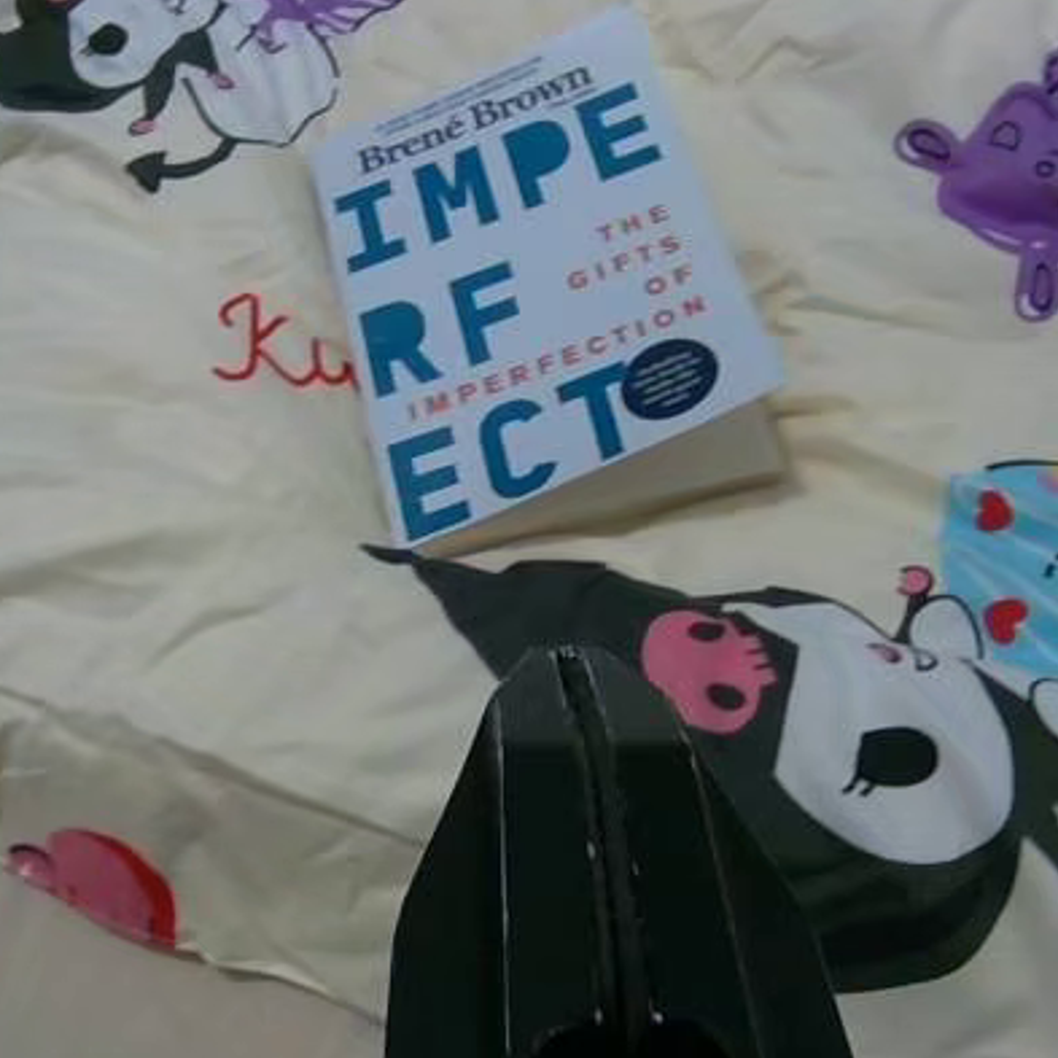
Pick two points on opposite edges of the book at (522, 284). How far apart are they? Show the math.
True size ≈ 13.9 cm
Opposite edges: (351, 325), (720, 237)
Size in the image = √((720 - 351)² + (325 - 237)²) = 379 px
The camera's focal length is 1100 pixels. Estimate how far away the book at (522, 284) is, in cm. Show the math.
Depth = focal length · true size / size in the image = 1100 · 13.9 / 379 = 40.3 cm
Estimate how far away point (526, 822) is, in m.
0.078
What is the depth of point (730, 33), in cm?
46.7
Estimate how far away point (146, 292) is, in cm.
40.8
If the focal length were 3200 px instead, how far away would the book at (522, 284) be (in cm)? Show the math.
Depth = focal length · true size / size in the image = 3200 · 13.9 / 379 = 117.4 cm
